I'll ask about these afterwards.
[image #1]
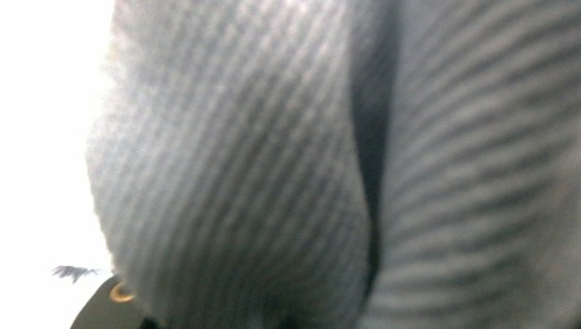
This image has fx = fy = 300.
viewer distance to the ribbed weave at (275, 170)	0.05m
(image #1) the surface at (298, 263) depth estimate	0.06m
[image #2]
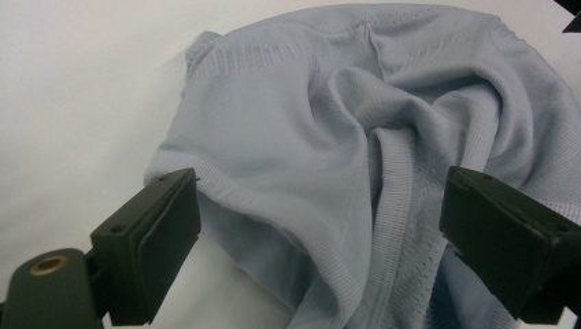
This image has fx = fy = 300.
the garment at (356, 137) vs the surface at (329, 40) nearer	the garment at (356, 137)
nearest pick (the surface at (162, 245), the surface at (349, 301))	the surface at (162, 245)
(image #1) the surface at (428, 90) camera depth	0.05m
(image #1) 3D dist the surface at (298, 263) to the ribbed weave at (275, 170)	0.02m
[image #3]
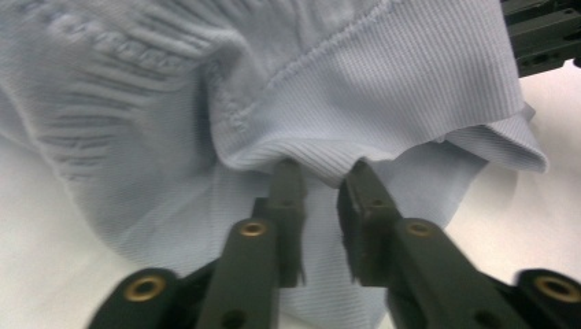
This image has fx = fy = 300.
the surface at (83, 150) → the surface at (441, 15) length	0.11m
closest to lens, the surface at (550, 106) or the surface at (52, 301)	the surface at (52, 301)
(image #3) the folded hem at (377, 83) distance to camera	0.10m
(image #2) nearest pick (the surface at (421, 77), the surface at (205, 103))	the surface at (205, 103)
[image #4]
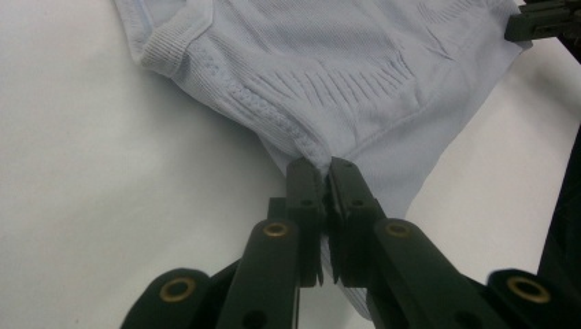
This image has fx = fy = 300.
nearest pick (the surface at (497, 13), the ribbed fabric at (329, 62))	the ribbed fabric at (329, 62)
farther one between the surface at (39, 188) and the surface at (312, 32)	the surface at (312, 32)
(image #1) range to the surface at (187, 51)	0.05m
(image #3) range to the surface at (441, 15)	0.09m
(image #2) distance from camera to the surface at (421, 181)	0.15m
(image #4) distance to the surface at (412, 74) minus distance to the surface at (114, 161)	0.06m
